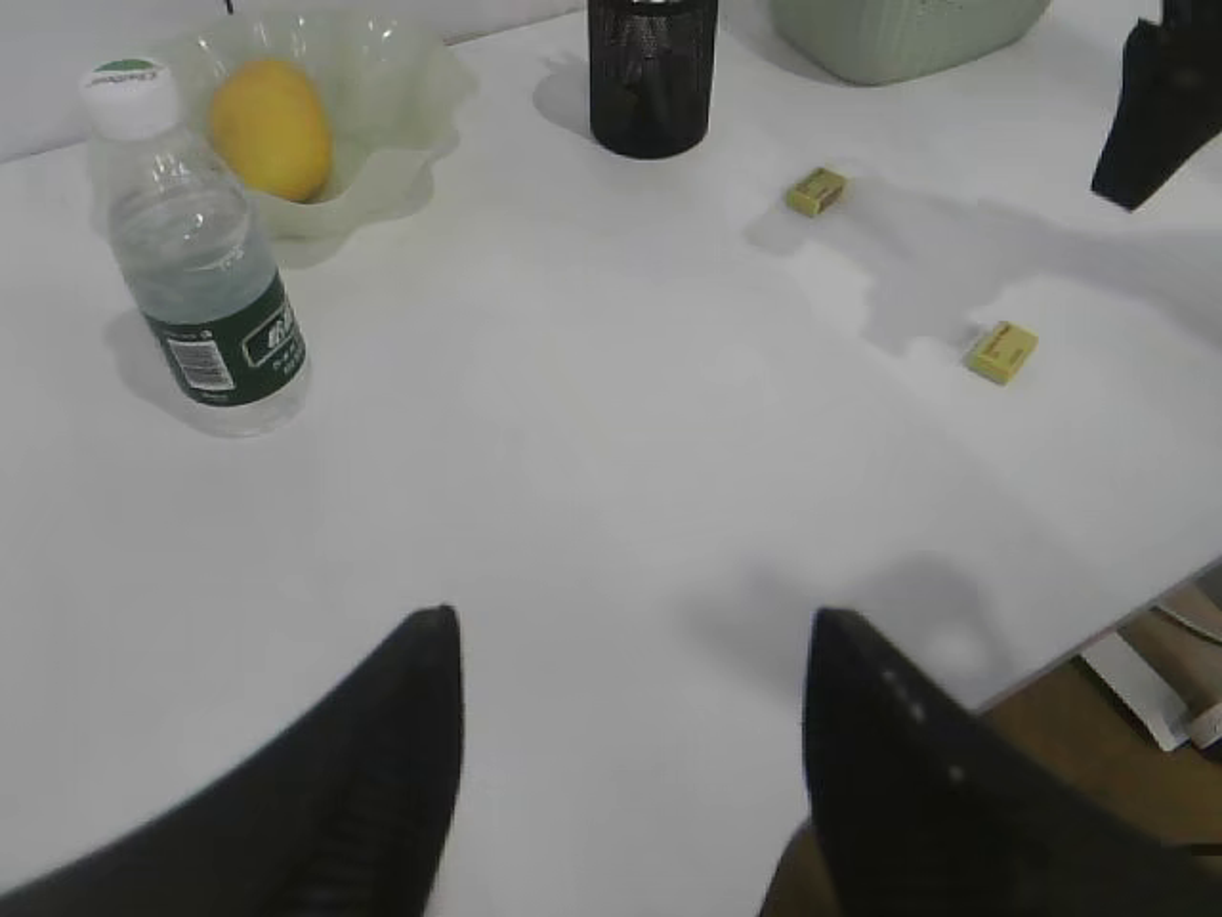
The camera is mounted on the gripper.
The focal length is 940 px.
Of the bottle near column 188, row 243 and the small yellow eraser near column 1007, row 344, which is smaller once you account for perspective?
The small yellow eraser.
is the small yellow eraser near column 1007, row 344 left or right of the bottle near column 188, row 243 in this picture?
Right.
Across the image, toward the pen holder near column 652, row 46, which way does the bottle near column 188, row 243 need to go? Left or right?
Right.
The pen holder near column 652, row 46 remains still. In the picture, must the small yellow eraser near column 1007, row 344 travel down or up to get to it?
Up.
